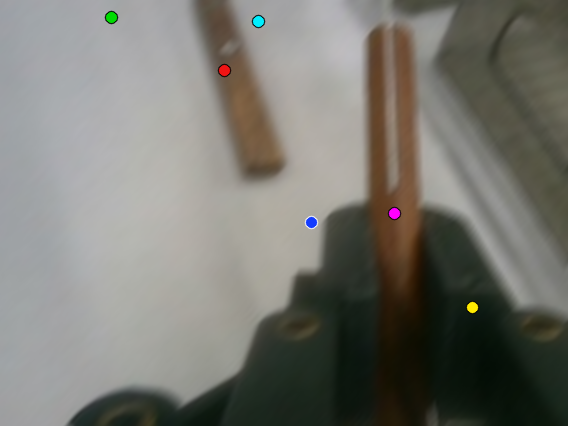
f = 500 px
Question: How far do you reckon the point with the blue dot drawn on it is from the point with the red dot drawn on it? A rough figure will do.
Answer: 8cm

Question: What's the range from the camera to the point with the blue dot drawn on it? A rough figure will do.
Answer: 20cm

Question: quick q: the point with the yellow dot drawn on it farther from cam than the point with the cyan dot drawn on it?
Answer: No

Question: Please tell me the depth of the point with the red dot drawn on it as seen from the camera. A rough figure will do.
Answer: 22cm

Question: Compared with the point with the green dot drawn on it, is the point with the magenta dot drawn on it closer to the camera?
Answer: Yes

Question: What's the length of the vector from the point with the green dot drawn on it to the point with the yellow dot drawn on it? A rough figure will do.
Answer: 23cm

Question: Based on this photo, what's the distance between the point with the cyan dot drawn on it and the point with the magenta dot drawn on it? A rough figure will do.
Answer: 19cm

